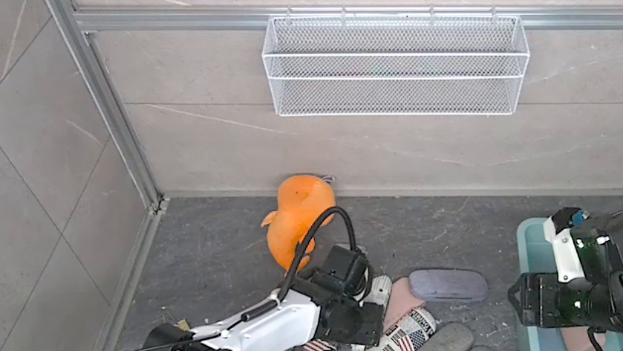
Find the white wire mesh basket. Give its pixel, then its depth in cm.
(314, 71), 90.1 cm
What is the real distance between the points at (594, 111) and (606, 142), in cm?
9.5
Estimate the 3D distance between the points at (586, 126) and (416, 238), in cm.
42.5
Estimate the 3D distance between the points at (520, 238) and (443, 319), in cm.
21.7
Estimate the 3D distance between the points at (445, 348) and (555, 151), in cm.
52.7
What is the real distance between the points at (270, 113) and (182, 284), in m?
0.39
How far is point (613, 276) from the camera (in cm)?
55.7
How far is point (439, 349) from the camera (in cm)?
94.6
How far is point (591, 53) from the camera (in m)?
1.00
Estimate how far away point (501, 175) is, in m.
1.23
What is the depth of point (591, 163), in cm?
120.6
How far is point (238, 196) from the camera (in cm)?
123.6
